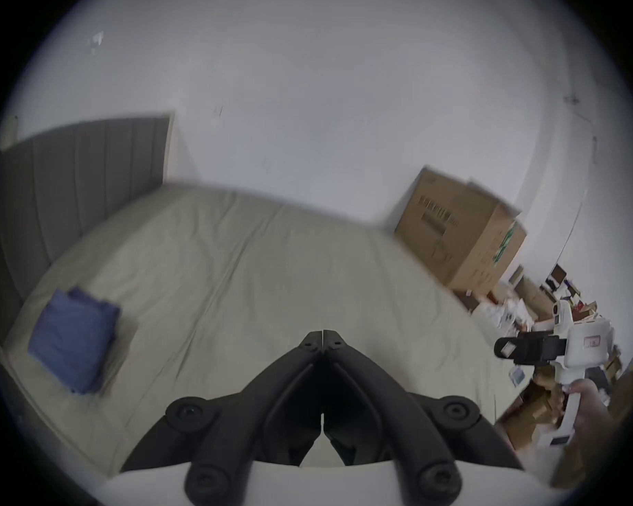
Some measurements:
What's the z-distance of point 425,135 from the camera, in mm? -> 955 mm
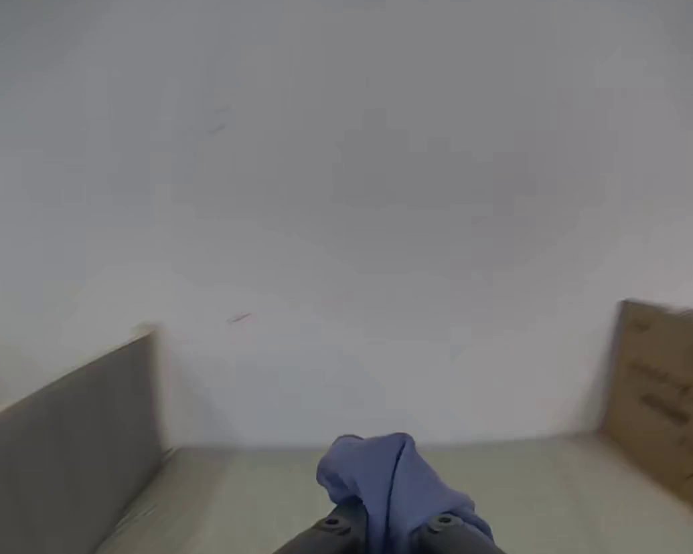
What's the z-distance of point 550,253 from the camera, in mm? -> 1075 mm
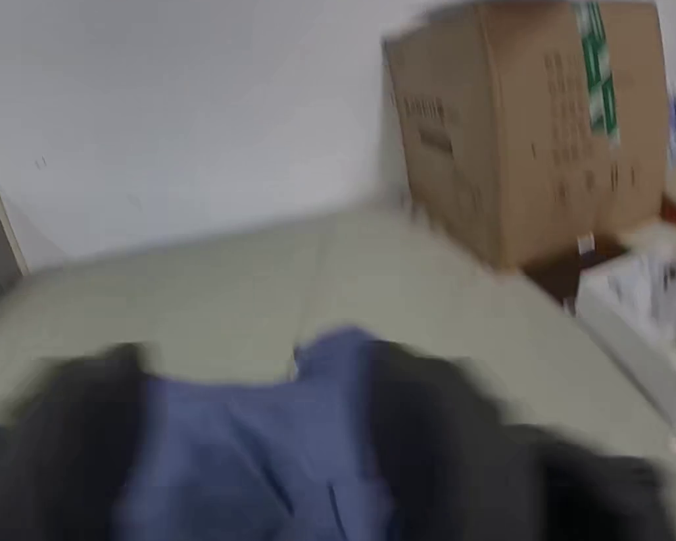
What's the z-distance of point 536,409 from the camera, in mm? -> 440 mm
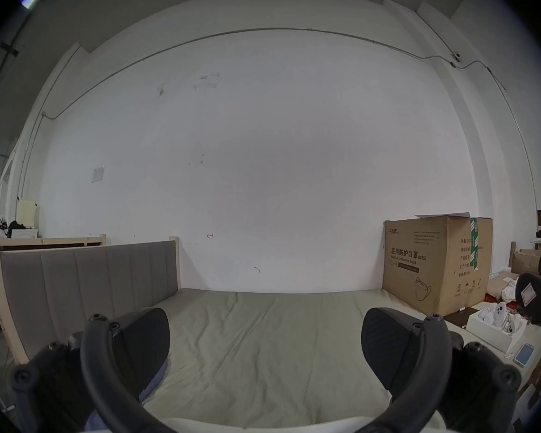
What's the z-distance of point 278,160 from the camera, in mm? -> 1255 mm
